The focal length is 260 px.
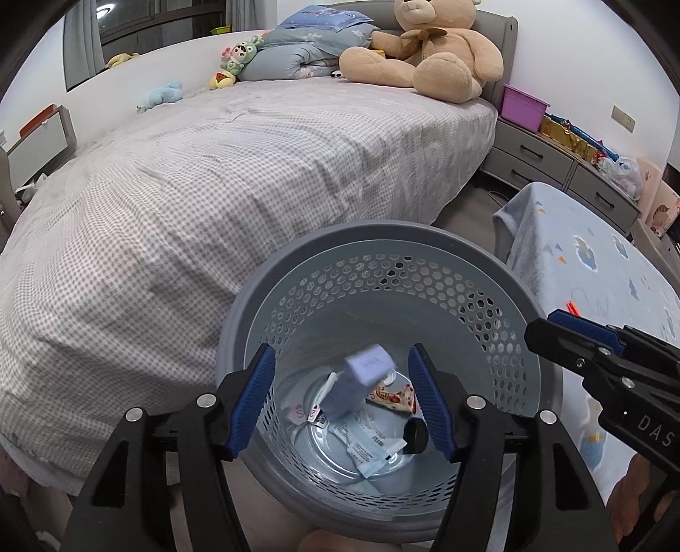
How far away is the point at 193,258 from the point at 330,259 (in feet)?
0.44

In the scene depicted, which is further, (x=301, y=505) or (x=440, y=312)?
(x=440, y=312)

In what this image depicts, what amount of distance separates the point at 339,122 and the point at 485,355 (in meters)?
0.38

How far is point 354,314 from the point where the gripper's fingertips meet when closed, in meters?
0.19

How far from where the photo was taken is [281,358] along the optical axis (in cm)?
25.7

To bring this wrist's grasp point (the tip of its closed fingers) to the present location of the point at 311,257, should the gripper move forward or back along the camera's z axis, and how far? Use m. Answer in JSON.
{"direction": "forward", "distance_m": 0.107}

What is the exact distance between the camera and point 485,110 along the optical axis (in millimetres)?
793

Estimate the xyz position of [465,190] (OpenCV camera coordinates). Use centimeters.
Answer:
(66.1, -53.3, 121.9)

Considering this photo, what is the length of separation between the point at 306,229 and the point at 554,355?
28.5 cm

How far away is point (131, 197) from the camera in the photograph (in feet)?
0.65

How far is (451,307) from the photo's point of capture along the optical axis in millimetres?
280

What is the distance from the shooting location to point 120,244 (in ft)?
0.56

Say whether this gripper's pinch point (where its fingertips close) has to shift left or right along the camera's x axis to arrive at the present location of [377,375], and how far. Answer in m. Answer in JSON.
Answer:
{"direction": "right", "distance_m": 0.034}

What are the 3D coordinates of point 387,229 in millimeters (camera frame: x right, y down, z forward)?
(45, -60, 249)

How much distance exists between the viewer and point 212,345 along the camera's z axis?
0.863ft

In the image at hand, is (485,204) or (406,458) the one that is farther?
(485,204)

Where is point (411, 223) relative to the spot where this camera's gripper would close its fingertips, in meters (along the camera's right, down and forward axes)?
(0.070, -0.101, 0.119)

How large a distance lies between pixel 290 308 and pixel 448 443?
202mm

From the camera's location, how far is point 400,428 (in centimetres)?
31.6

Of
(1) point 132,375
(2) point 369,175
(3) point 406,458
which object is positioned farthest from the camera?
(2) point 369,175

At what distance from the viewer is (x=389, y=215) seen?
47.4cm

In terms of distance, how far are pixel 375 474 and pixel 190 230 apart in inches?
13.85

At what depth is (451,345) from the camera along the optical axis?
29.3cm

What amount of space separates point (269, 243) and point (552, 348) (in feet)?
0.90

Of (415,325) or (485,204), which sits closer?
(415,325)

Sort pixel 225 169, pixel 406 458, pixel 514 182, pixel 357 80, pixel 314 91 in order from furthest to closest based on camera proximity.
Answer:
pixel 514 182, pixel 357 80, pixel 314 91, pixel 406 458, pixel 225 169

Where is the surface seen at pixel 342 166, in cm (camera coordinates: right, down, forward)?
(0.1, -16.7, 32.7)
